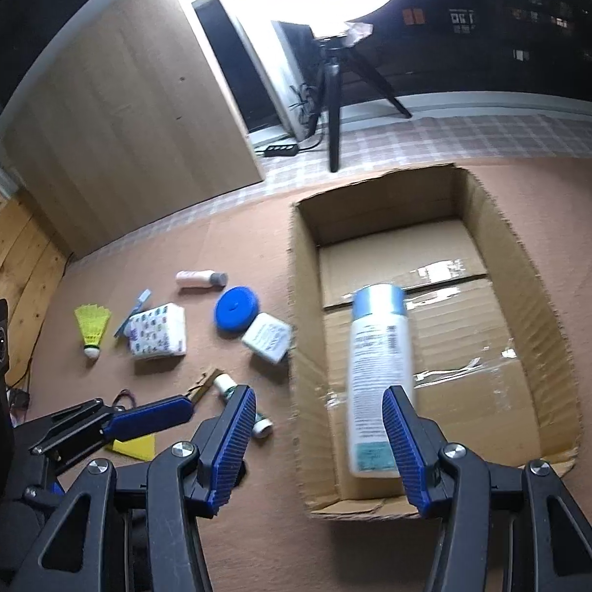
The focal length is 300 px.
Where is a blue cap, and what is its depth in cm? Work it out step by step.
Position in the image: (379, 300)
Endpoints: (353, 303), (404, 298)
Size in pixels = √((404 − 353)² + (303 − 298)²) = 51 px
True size ≈ 4.0 cm
Distance from the camera = focal length × true size ÷ size in pixels = 300 × 4.0 ÷ 51 = 23.5 cm
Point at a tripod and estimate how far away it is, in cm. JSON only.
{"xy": [336, 88], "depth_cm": 31.2}
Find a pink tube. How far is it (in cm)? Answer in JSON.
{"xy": [200, 278], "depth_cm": 33.2}
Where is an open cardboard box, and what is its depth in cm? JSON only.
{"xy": [545, 317], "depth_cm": 15.5}
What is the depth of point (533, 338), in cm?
17.0
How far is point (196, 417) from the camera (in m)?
0.264
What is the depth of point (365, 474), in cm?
17.1
